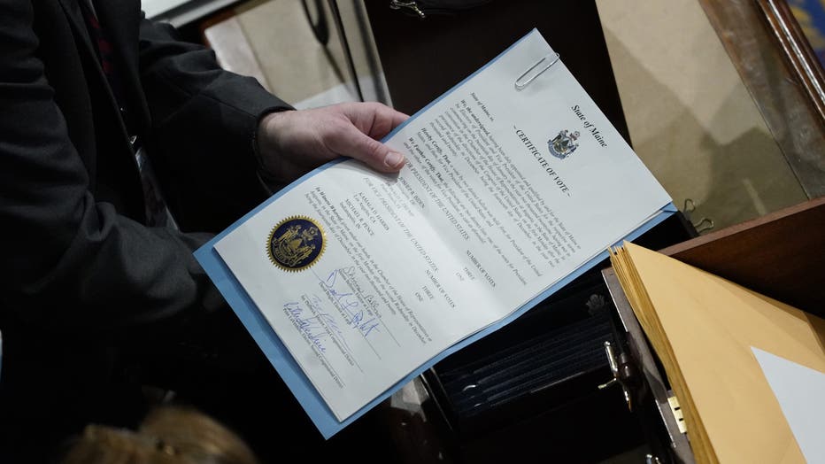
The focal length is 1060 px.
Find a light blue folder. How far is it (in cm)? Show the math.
Pixel: (283, 353)
Endpoints: (251, 332), (673, 212)
Size in pixels = sqrt((673 - 251)^2 + (332 - 212)^2) = 439 px
Real size ≈ 39.7 cm
Distance = focal length * real size / size in pixels = 1060 * 39.7 / 439 = 95.9 cm
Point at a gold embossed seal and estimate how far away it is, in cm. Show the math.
Pixel: (296, 243)
Endpoints: (269, 259), (322, 228)
Size in pixels = sqrt((322 - 269)^2 + (259 - 228)^2) = 61 px
Real size ≈ 5.6 cm
Distance = focal length * real size / size in pixels = 1060 * 5.6 / 61 = 97.3 cm
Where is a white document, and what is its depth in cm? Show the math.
Pixel: (441, 228)
Endpoints: (271, 324), (611, 126)
Size in pixels = sqrt((611 - 271)^2 + (324 - 126)^2) = 393 px
Real size ≈ 35.8 cm
Distance = focal length * real size / size in pixels = 1060 * 35.8 / 393 = 96.6 cm
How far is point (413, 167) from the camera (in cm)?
99.7
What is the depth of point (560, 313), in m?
1.173
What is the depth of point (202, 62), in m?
1.206
